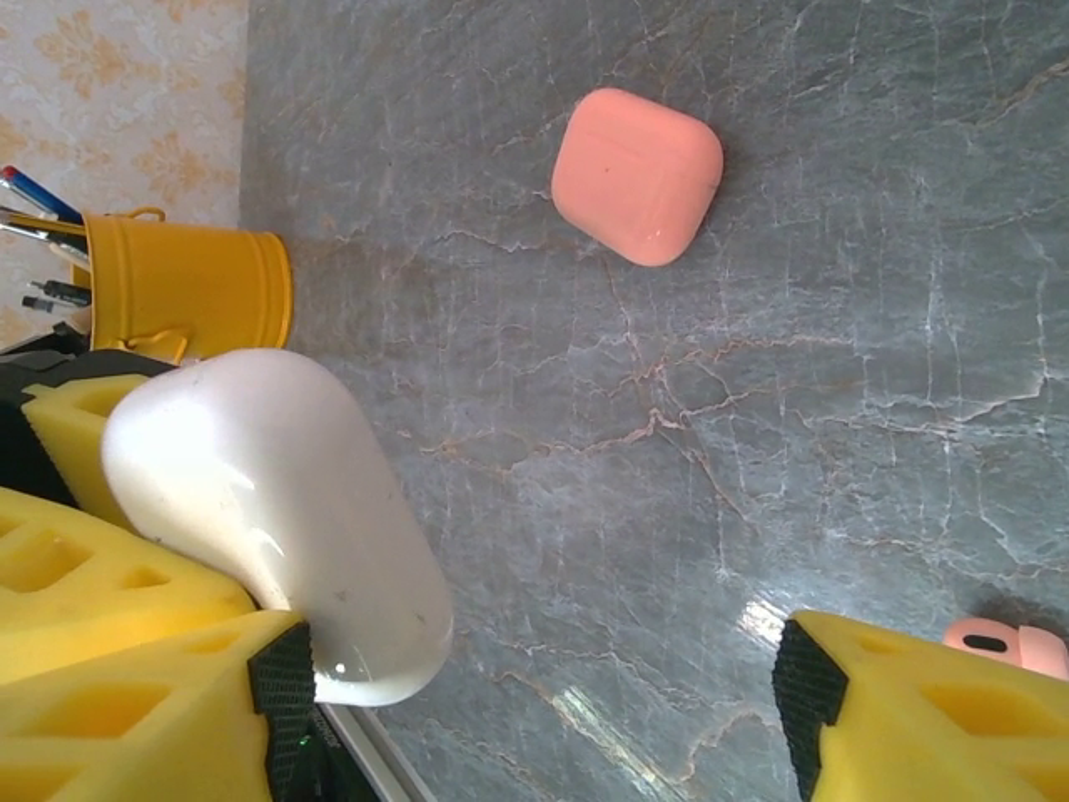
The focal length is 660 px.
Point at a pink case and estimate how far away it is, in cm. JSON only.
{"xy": [640, 167], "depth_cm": 19.2}
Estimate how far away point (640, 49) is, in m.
0.215
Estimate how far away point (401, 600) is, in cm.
9.4
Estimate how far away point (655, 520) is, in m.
0.221
